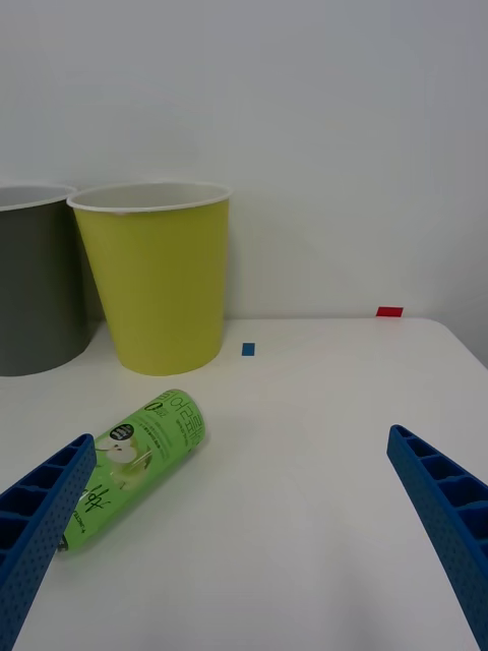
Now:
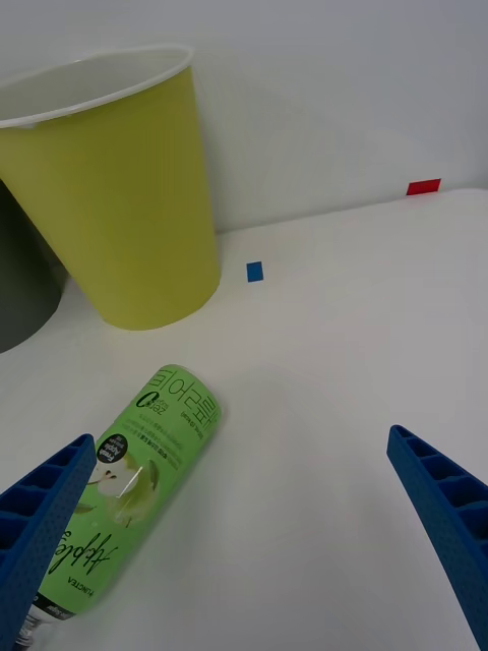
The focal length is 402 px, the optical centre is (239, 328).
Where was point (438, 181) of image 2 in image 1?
[401, 309]
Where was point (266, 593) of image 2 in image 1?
[215, 561]
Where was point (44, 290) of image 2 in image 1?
[80, 333]
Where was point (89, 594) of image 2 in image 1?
[82, 530]
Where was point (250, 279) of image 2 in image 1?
[244, 353]
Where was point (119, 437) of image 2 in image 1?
[128, 426]
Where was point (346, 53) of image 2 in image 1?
[335, 209]
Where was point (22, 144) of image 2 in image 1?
[112, 223]
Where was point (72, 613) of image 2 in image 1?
[66, 542]
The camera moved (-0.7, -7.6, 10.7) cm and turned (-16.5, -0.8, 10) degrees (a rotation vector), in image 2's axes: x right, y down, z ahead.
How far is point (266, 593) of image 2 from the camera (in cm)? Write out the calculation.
In image 1: (215, 561)
Lens distortion: small
Corrected for the turn = (215, 561) rotated by (16.5, 0.8, -10) degrees = (250, 426)
Shift in y = 426 - 593 = -167 px
Pixels from centre = 426 - 328 = 98 px
Depth = (focal length × move down - pixels from centre × move ahead) / shift = (402 × (-7.6) - 98 × 10.7) / (-167) = (-3055.2 - 1048.6) / (-167) = -4103.8 / (-167) = 24.6 cm
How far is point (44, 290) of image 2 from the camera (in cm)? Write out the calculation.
In image 1: (80, 333)
Lens distortion: small
Corrected for the turn = (80, 333) rotated by (16.5, 0.8, -10) degrees = (75, 244)
Shift in y = 244 - 290 = -46 px
Pixels from centre = 244 - 328 = -84 px
Depth = (focal length × move down - pixels from centre × move ahead) / shift = (402 × (-7.6) - (-84) × 10.7) / (-46) = (-3055.2 - (-898.8)) / (-46) = -2156.4 / (-46) = 46.9 cm
